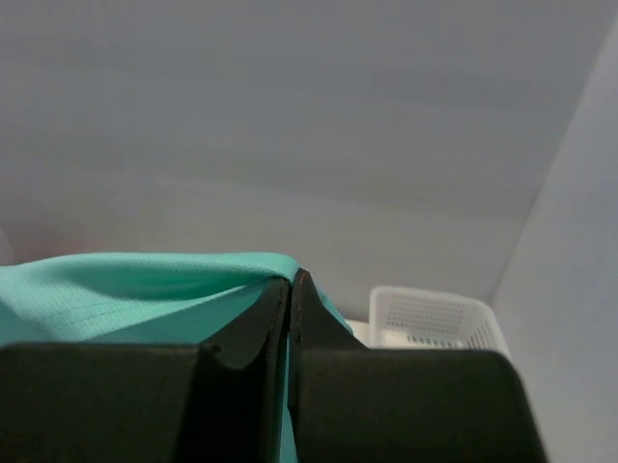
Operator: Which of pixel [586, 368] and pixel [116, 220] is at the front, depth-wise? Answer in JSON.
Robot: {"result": "pixel [586, 368]"}
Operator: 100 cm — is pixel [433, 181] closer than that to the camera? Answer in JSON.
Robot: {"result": true}
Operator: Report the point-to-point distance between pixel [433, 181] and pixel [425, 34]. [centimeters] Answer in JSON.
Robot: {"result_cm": 25.3}
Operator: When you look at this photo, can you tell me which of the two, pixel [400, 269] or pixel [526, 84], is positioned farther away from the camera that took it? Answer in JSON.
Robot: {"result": "pixel [400, 269]"}
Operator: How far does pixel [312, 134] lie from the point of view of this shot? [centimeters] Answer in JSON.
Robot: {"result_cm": 70.0}
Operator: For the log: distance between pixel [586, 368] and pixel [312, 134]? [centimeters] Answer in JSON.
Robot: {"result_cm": 55.4}
